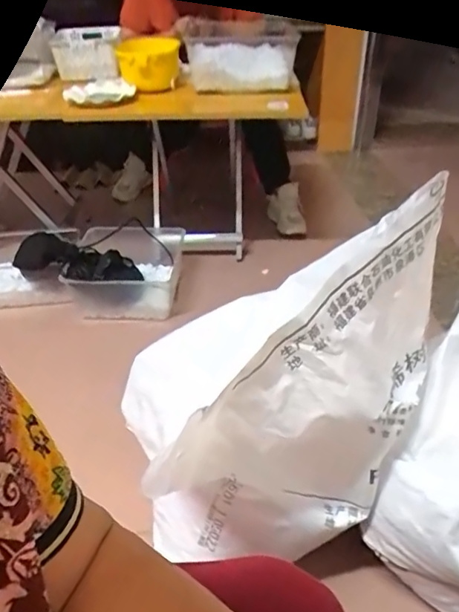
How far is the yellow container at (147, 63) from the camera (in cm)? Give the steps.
Edges: (116, 60), (179, 60)
Real span ≈ 16.6 cm
Span in the image = 179 - 116 = 63 px
Focal length ≈ 490 px
Depth = focal length · real span / span in the image = 490 · 16.6 / 63 = 129.1 cm
